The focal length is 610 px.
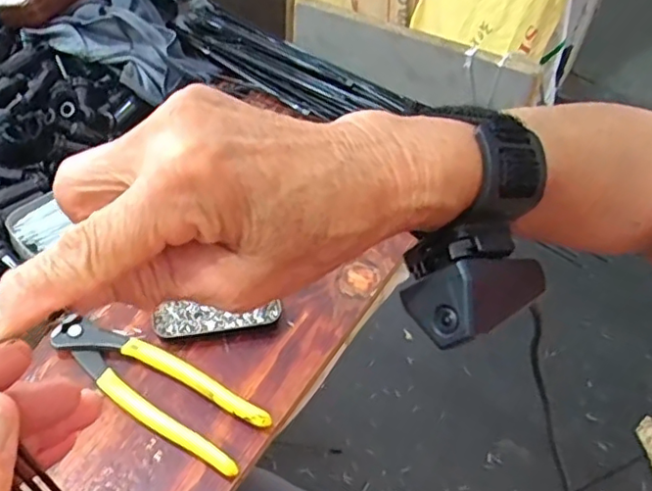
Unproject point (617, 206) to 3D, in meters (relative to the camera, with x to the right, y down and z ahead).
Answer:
(0.134, -0.018, 0.284)

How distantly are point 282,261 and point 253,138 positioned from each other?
4.1 cm

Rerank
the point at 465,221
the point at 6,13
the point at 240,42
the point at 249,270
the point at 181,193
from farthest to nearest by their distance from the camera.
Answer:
the point at 240,42
the point at 6,13
the point at 465,221
the point at 249,270
the point at 181,193

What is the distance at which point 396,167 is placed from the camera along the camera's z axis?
0.22m

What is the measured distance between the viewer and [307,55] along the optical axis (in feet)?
2.19

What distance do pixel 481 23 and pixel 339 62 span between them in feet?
2.83

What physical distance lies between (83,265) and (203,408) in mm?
257

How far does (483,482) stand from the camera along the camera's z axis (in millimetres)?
1149

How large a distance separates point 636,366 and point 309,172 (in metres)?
1.33

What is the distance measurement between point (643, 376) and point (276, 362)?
3.710ft

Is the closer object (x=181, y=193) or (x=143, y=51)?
(x=181, y=193)

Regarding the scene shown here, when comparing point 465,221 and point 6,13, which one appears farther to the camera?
point 6,13

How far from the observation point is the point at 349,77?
63.8cm

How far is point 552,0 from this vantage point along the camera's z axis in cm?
137.6

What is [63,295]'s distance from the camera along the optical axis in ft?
0.61

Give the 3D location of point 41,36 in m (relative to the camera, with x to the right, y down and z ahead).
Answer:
(-0.281, -0.206, 0.581)

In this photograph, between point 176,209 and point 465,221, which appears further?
point 465,221

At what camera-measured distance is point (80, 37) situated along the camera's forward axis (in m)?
0.58

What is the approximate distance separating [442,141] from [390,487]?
99.7cm

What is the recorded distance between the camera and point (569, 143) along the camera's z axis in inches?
10.55

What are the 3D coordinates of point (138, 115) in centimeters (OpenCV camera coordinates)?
(-18.1, -12.6, 57.5)

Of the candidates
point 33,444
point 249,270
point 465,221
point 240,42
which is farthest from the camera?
point 240,42

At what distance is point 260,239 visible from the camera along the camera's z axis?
0.625 feet
